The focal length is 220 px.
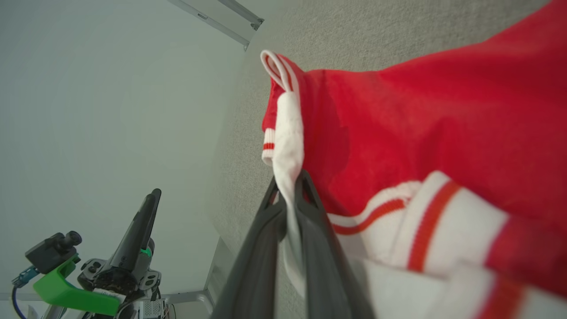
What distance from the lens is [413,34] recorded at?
150mm

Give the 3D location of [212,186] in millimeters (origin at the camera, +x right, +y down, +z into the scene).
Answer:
(-142, 57, 440)

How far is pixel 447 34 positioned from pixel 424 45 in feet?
0.045

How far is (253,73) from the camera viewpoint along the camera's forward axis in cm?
38.7

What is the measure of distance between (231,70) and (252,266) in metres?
0.969

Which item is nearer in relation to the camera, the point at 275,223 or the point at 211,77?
the point at 275,223

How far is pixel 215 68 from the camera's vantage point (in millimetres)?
879

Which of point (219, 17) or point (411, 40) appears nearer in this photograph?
point (411, 40)

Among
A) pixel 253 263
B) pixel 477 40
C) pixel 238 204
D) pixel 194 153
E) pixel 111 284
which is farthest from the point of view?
pixel 194 153

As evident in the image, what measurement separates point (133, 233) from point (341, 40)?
11.71 inches

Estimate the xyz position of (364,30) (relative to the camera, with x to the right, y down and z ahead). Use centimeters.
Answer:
(7.2, -11.2, 18.9)

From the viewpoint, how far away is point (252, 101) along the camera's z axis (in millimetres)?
358

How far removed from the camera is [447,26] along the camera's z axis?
0.431ft

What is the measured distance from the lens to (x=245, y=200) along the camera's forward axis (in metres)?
0.309

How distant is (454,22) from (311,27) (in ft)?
0.564

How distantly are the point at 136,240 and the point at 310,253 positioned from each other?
0.808 feet

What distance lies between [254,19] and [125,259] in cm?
100.7

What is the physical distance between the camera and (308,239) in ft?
0.224

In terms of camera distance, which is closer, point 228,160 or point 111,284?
point 111,284

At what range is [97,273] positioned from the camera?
227mm

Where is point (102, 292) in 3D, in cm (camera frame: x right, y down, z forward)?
(-19.5, 14.5, 22.4)

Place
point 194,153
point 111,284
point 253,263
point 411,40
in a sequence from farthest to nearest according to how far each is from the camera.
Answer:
point 194,153, point 111,284, point 411,40, point 253,263

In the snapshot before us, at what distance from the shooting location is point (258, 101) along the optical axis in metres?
0.340
